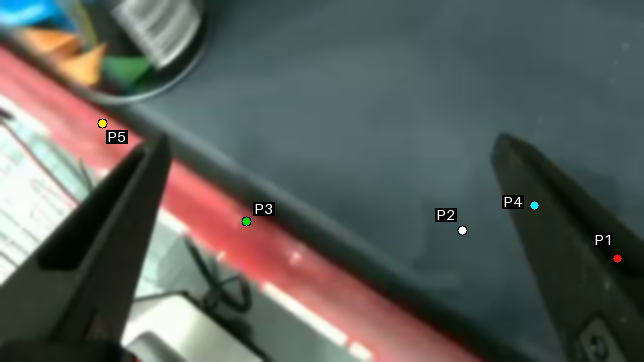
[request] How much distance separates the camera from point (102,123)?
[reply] Depth: 16.7 centimetres.
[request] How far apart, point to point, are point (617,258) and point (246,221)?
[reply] 10.8 centimetres or so.
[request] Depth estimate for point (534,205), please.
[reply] Close to 10.3 centimetres.
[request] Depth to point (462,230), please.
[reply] Around 14.4 centimetres.
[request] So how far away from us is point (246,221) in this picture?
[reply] It's about 15.3 centimetres away.
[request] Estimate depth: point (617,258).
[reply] About 8.4 centimetres.
